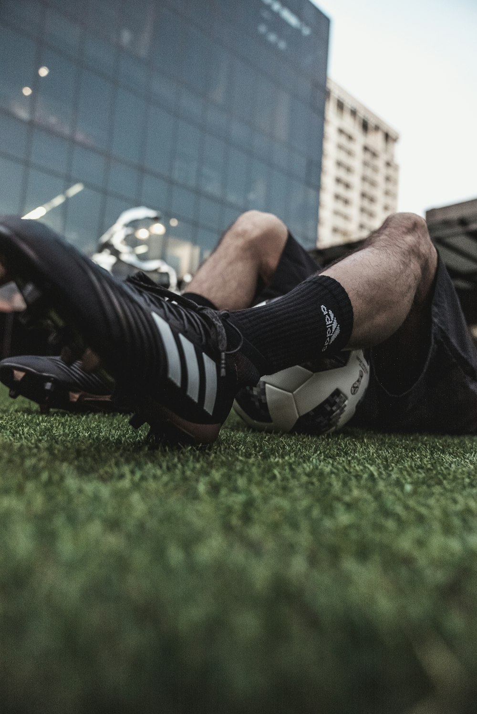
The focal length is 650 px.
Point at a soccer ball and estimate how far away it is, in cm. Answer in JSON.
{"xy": [306, 396], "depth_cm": 104.9}
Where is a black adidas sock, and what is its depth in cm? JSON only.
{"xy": [299, 323], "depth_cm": 82.5}
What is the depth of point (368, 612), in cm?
44.2
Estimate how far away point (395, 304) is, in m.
0.940
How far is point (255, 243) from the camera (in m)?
1.236
